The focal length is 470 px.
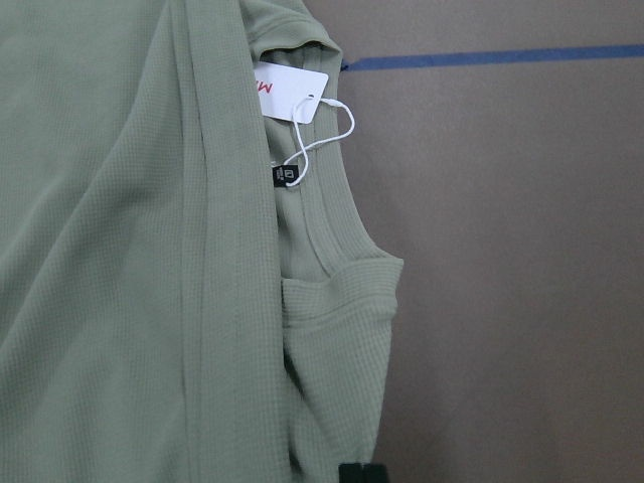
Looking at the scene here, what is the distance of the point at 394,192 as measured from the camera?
0.278 m

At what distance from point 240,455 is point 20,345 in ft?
0.435

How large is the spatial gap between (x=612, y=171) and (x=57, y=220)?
1.078 ft

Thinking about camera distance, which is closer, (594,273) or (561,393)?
(561,393)

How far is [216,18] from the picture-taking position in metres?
0.284

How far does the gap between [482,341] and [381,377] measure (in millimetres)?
98

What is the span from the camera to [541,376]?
243 millimetres

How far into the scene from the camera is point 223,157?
256 mm

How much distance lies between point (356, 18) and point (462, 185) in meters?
0.141

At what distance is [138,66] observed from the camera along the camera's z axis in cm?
30.5

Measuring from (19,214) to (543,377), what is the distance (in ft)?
1.001

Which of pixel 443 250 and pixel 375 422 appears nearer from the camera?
pixel 375 422

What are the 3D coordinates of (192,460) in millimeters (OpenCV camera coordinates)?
(-59, 99, 209)

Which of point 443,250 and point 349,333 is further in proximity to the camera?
point 443,250

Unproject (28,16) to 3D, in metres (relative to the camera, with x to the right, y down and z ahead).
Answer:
(-0.204, -0.155, 0.320)

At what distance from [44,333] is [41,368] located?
1.8 cm

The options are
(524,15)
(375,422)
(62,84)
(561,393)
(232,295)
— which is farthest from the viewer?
(524,15)

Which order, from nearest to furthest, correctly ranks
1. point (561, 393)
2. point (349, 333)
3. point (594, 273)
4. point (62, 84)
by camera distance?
point (349, 333)
point (561, 393)
point (594, 273)
point (62, 84)

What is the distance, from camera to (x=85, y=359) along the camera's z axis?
0.239 meters

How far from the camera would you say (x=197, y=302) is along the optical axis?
0.240m

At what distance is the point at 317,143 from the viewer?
274mm

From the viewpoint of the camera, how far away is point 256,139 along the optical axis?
253mm

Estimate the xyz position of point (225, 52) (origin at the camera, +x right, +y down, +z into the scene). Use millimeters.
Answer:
(-58, -111, 276)
